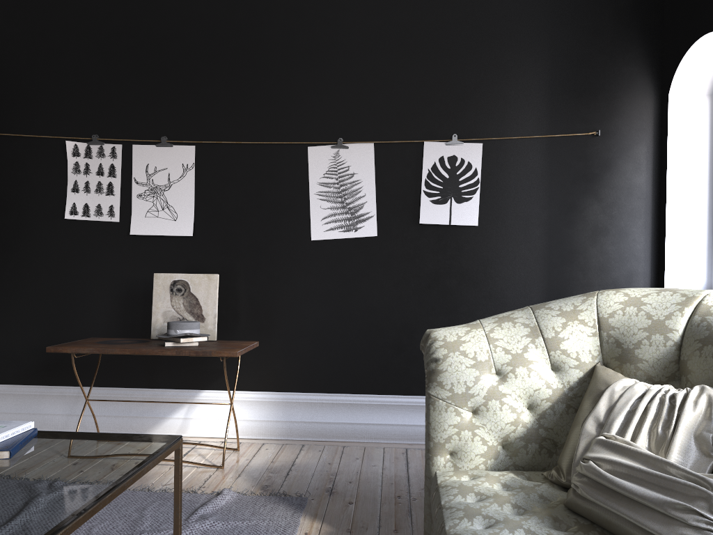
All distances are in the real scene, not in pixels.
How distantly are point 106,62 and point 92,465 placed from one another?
3.44 meters

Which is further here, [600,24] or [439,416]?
[600,24]

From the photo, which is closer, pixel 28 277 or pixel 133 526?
pixel 133 526

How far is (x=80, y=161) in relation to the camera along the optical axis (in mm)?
4440

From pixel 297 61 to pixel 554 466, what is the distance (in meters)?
3.21

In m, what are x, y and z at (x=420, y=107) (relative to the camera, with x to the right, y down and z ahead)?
(0.44, -1.20, 4.29)

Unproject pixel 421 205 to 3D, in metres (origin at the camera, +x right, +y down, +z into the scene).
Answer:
(0.45, -0.51, 4.28)

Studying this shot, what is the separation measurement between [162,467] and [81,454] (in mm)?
1772

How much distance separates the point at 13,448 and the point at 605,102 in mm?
3988

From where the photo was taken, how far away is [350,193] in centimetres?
432

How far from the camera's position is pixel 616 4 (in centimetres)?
421

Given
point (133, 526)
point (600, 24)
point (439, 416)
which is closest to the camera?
point (439, 416)

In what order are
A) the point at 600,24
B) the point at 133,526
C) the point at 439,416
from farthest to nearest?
1. the point at 600,24
2. the point at 133,526
3. the point at 439,416

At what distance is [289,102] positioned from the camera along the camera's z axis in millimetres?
4346

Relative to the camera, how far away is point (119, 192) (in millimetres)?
4425

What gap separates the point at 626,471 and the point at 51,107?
14.4ft

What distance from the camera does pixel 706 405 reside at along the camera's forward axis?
1922 millimetres

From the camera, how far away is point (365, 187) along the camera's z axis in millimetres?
4319

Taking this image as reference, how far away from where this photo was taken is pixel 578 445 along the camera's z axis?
2.08 meters

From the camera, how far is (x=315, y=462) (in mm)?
3828

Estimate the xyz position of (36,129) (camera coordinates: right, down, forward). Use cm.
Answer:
(-231, -109, 446)

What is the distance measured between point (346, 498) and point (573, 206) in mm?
2468
